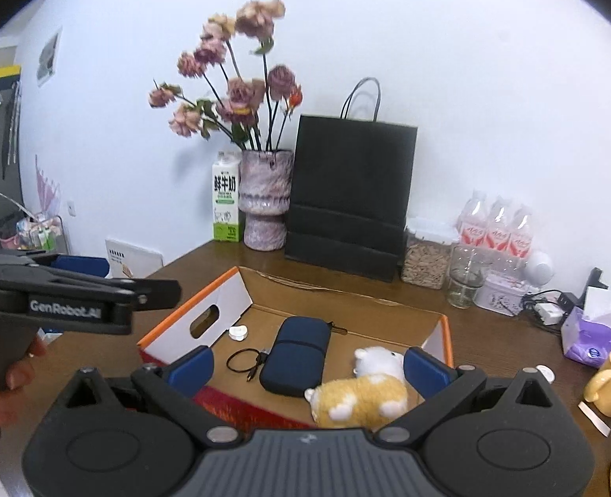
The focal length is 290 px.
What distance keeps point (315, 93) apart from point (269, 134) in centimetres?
17.6

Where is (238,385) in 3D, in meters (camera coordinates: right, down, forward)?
(-0.085, 0.167, 0.327)

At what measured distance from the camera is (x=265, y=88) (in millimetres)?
513

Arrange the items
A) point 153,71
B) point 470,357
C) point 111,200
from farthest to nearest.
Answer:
1. point 111,200
2. point 153,71
3. point 470,357

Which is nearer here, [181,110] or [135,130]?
[181,110]

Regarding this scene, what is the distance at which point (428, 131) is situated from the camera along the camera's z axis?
0.585 metres

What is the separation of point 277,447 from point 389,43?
0.748 metres

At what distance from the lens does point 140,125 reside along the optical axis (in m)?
0.879

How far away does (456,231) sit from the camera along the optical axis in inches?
22.87

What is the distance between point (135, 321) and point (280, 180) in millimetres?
422

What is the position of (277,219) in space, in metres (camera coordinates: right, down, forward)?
(-0.067, -0.070, 0.698)

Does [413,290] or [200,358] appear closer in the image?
[200,358]

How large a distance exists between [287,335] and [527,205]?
59.2 centimetres

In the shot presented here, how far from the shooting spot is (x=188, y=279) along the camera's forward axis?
22.17 inches

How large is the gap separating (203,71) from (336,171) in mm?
385

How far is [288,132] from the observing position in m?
0.700

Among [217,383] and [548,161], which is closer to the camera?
[217,383]

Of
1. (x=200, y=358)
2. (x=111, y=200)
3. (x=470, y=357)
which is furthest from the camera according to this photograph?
(x=111, y=200)

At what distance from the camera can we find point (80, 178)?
3.668ft

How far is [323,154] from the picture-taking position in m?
0.592

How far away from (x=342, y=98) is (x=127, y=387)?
704 mm

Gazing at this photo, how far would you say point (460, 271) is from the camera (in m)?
0.544

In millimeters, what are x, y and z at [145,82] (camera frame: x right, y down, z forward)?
(-570, -614, 814)
